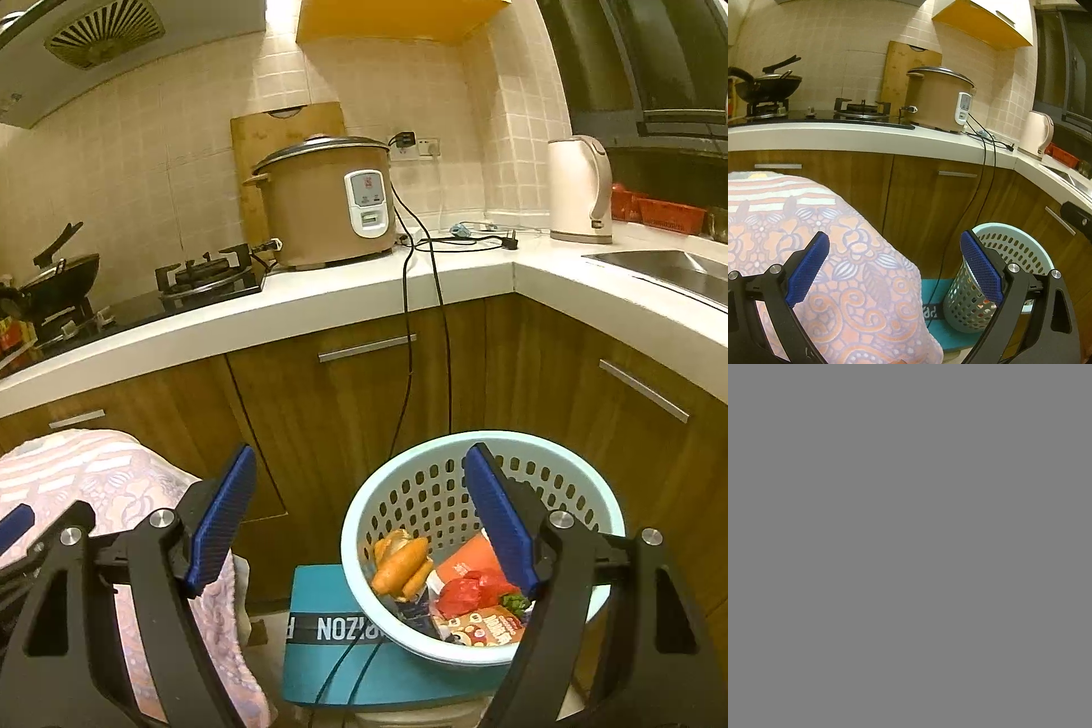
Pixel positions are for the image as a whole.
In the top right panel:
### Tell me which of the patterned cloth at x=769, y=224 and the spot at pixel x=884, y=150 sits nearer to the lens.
patterned cloth at x=769, y=224

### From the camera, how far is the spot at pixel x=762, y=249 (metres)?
0.152

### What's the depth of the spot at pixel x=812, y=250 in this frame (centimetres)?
8.0

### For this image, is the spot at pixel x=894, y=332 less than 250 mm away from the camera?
Yes

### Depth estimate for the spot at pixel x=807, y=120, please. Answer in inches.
15.1

